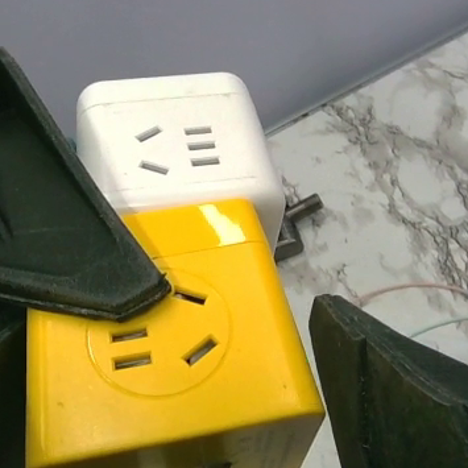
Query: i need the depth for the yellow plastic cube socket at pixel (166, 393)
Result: 102 millimetres.
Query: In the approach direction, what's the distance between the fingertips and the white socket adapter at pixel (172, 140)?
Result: 35 millimetres.
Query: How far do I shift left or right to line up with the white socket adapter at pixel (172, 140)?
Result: 3 millimetres left.
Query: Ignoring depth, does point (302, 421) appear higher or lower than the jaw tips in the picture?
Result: Lower.
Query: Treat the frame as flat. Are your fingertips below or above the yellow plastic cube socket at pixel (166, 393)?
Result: Above.
